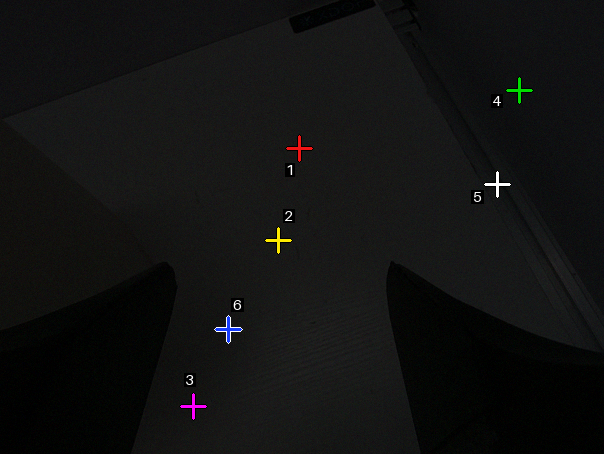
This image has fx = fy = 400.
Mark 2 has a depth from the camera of 38.6 cm.
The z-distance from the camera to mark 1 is 42.7 cm.
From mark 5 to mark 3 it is 35.0 cm.
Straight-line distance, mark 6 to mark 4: 34.8 cm.
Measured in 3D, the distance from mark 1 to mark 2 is 10.8 cm.
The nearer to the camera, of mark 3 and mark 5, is mark 3.
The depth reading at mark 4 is 36.5 cm.
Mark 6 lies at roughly 35.8 cm from the camera.
